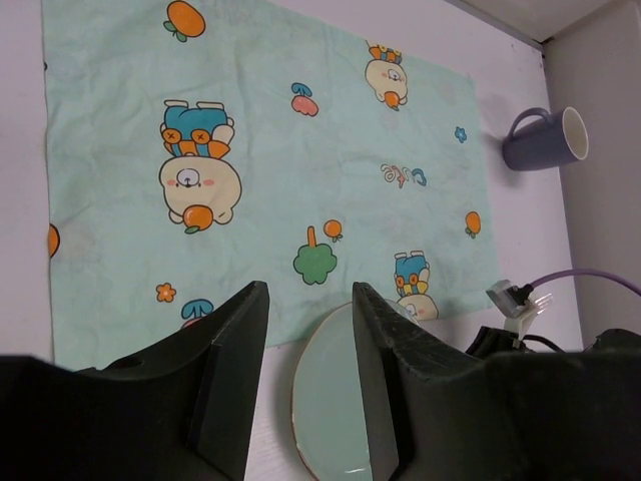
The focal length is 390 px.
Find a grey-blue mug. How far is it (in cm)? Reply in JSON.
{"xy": [555, 140], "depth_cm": 57.2}
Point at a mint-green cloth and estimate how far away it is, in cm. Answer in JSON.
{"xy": [298, 124], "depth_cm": 41.4}
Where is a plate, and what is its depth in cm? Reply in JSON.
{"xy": [328, 418], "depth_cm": 39.7}
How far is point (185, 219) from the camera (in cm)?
33.6
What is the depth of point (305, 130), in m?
0.42
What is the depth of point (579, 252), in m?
0.79
